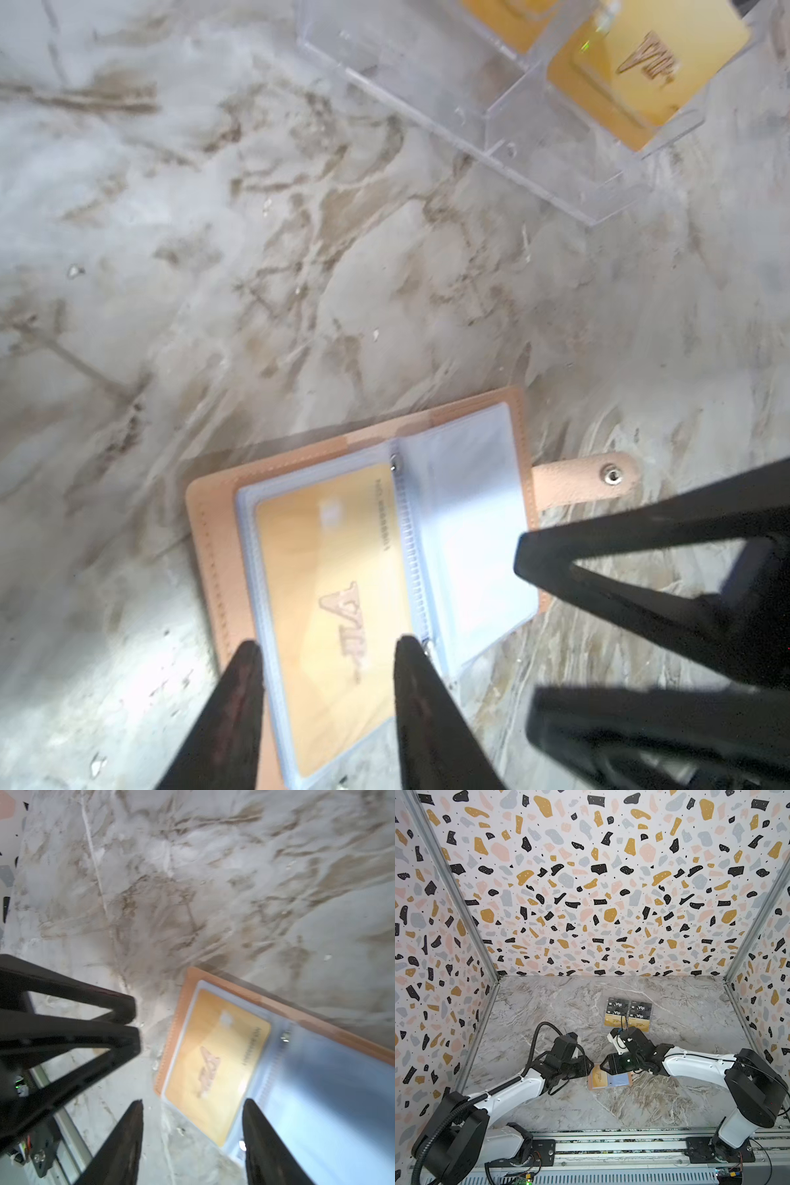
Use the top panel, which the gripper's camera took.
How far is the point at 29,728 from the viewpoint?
0.10 metres

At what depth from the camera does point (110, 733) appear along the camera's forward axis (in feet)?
0.36

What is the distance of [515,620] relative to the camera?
209mm

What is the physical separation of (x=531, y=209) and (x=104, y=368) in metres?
0.22

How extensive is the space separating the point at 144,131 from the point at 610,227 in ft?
0.88

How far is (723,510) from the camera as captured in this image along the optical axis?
13.1 cm

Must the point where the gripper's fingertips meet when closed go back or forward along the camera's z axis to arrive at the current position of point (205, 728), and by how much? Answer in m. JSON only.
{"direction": "back", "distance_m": 0.027}

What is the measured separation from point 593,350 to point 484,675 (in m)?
0.18

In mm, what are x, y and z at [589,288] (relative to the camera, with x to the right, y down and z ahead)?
(110, -57, 281)

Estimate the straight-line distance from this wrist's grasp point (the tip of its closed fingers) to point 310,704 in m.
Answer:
0.07

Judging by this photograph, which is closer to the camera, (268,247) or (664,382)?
(268,247)

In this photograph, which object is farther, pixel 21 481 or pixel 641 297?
pixel 641 297

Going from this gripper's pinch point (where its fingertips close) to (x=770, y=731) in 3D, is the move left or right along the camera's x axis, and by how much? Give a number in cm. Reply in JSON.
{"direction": "right", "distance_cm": 8.0}

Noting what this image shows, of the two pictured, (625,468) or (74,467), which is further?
(625,468)

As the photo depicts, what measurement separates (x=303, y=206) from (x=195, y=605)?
130 millimetres

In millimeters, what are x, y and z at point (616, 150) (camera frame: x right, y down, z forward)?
(135, -143, 309)

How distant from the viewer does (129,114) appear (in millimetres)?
121

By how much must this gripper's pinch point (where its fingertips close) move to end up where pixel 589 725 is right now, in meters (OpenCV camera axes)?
(0.053, 0.009, 0.003)

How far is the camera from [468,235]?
0.21 meters

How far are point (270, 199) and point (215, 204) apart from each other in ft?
0.07

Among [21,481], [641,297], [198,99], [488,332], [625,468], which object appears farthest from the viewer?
[641,297]

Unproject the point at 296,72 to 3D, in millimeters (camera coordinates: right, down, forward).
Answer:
(-36, -108, 159)

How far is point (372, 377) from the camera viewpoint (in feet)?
0.57

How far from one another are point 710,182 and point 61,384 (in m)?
0.48

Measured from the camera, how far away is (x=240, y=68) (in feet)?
0.47

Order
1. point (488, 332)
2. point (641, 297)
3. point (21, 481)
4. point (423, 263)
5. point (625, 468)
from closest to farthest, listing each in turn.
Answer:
point (21, 481), point (423, 263), point (488, 332), point (625, 468), point (641, 297)

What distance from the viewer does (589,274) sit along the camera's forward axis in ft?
0.93
